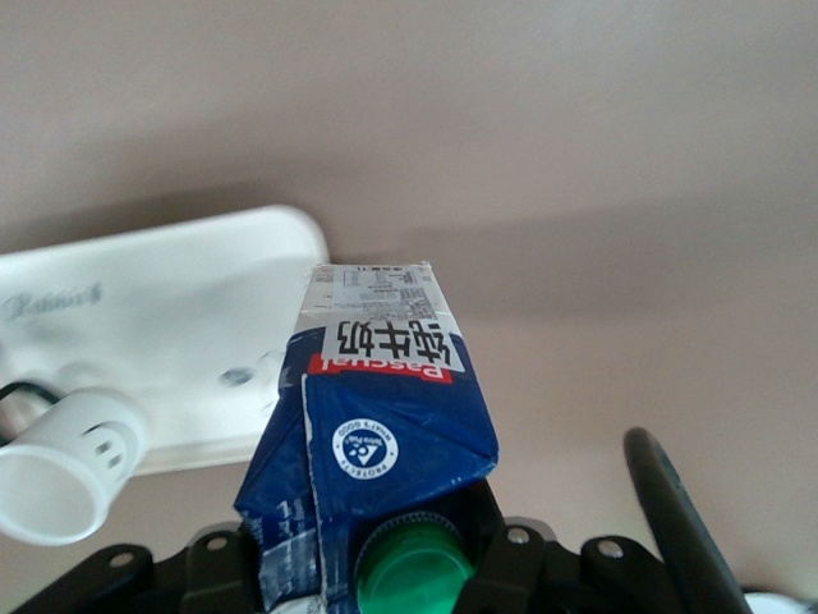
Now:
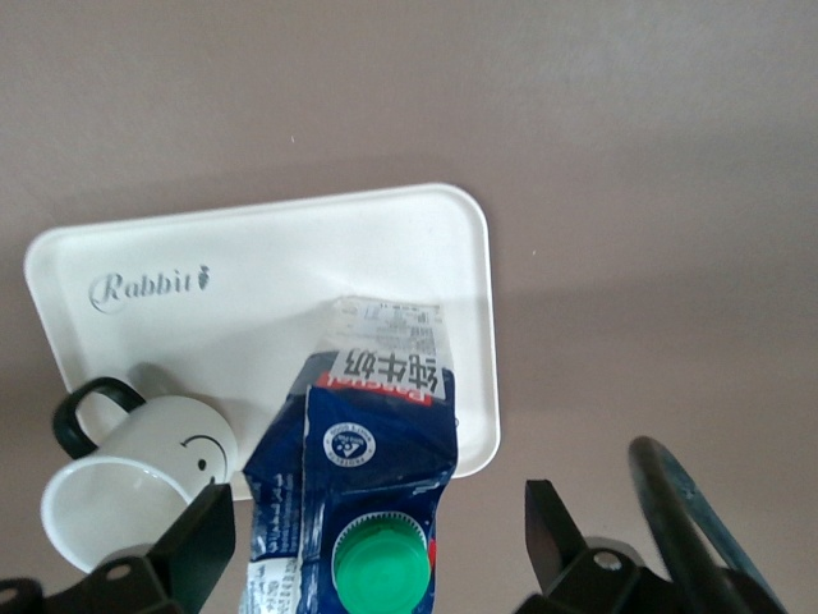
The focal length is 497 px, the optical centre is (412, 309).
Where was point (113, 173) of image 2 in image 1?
[4, 214]
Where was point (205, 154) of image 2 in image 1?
[77, 196]
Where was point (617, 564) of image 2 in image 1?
on the gripper
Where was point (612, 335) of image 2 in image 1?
hidden
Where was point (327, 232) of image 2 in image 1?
[186, 255]
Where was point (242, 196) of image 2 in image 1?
[113, 228]
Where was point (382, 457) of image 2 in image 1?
moved
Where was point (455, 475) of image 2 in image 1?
hidden
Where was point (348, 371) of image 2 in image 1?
moved
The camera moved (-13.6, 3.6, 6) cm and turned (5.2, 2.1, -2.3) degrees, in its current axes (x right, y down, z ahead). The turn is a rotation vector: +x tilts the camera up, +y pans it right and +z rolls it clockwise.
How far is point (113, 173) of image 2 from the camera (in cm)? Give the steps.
Same point in image 1: (4, 214)
Lens distortion: small
Without the rotation = (4, 214) rotated by (-5.2, -2.1, 2.3) degrees = (-18, 241)
Disparity in x = -18 − 113 = -131 px
Pixels from centre = -18 − 412 = -430 px
Depth = (focal length × move right − pixels from centre × move ahead) / disparity = (497 × (-13.6) − (-430) × 6) / (-131) = (-6759.2 − (-2580)) / (-131) = -4179.2 / (-131) = 31.9 cm
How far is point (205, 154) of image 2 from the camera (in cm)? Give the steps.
Same point in image 1: (77, 196)
Lens distortion: small
Without the rotation = (77, 196) rotated by (-5.2, -2.1, 2.3) degrees = (60, 227)
Disparity in x = 60 − 205 = -145 px
Pixels from centre = 60 − 412 = -352 px
Depth = (focal length × move right − pixels from centre × move ahead) / disparity = (497 × (-13.6) − (-352) × 6) / (-145) = (-6759.2 − (-2112)) / (-145) = -4647.2 / (-145) = 32.0 cm
